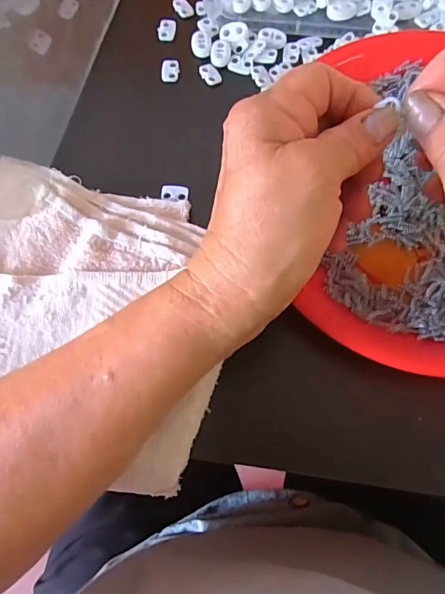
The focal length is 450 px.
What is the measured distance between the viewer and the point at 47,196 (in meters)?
0.295

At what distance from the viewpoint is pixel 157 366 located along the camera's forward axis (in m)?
0.195

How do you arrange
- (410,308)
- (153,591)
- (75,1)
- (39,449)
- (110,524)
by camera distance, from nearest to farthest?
(39,449) → (153,591) → (410,308) → (75,1) → (110,524)

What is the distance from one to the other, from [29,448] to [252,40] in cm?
32.2

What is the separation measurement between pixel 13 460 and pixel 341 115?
0.217 metres

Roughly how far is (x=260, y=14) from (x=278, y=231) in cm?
25.6

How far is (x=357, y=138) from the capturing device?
20.0 cm

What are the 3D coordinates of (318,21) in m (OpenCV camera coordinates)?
(0.075, -0.213, 0.348)

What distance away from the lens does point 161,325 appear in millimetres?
194

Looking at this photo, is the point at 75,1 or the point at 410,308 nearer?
the point at 410,308

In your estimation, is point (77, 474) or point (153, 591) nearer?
point (77, 474)

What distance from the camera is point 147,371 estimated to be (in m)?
0.195

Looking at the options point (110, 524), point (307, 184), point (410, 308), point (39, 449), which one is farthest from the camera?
point (110, 524)

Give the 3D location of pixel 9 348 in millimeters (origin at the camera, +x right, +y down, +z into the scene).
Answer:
(-123, 30, 260)

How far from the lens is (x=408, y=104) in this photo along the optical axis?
0.202 metres

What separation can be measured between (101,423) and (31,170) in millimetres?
192

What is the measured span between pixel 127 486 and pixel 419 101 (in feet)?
0.791

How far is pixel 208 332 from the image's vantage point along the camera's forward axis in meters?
0.194

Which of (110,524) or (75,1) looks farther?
(110,524)

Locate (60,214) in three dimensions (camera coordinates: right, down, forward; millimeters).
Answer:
(-104, -53, 288)

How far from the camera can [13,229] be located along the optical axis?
0.950ft

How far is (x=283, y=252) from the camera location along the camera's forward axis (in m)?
0.183

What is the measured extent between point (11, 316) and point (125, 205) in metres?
0.099
